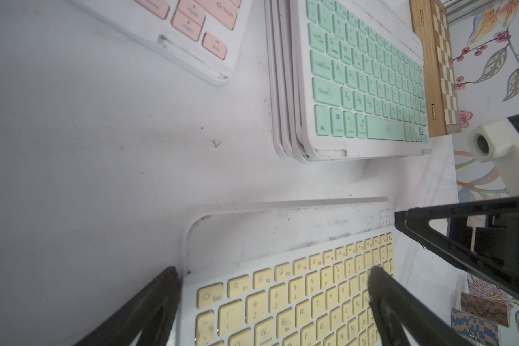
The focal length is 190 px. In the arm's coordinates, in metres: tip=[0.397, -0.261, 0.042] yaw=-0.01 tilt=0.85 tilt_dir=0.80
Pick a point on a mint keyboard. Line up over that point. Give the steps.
Mint keyboard: pixel (368, 80)
Spot straight below the gripper: (250, 264)
Error right in the picture ≈ 0.103 m
Error up in the picture ≈ 0.130 m
Picture right, in the arm's axes = (cos(yaw), sin(yaw)) = (cos(-0.01), sin(-0.01)) = (1.000, -0.010)
Picture up, in the arm's axes = (-sin(yaw), cos(yaw)) = (0.010, 1.000)
Move = error right · picture right + error up · picture up = 0.103 · (1.000, -0.010) + 0.130 · (0.010, 1.000) = (0.104, 0.129) m
Target = tip + move = (0.397, -0.261) + (0.104, 0.129) = (0.501, -0.132) m
Distance to move = √(0.104² + 0.129²) = 0.166 m
Lined up already (within 0.02 m)? 0.166 ≥ 0.02, so no
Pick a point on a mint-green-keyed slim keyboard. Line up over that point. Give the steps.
Mint-green-keyed slim keyboard: pixel (358, 114)
Spot straight below the gripper: (250, 264)
Error right in the picture ≈ 0.084 m
Error up in the picture ≈ 0.097 m
Picture right, in the arm's axes = (cos(yaw), sin(yaw)) = (cos(-0.01), sin(-0.01)) = (1.000, -0.010)
Picture up, in the arm's axes = (-sin(yaw), cos(yaw)) = (0.010, 1.000)
Move = error right · picture right + error up · picture up = 0.084 · (1.000, -0.010) + 0.097 · (0.010, 1.000) = (0.085, 0.096) m
Target = tip + move = (0.397, -0.261) + (0.085, 0.096) = (0.482, -0.165) m
Distance to move = √(0.085² + 0.096²) = 0.128 m
Lined up already (within 0.02 m)? 0.128 ≥ 0.02, so no
